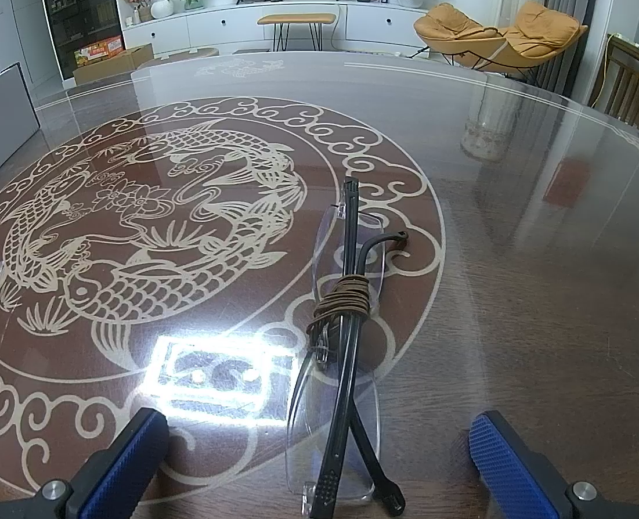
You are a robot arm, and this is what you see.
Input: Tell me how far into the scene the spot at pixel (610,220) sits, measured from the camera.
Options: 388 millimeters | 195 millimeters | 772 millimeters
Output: 195 millimeters
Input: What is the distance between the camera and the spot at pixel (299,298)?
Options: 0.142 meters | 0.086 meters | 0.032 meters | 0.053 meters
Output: 0.142 meters
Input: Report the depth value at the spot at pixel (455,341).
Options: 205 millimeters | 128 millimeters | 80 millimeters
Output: 128 millimeters
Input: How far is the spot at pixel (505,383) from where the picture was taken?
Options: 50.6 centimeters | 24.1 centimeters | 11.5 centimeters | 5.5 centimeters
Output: 11.5 centimeters
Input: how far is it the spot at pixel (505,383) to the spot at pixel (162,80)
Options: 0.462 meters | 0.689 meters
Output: 0.462 meters
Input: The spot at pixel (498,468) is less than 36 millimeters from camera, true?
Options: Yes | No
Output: No
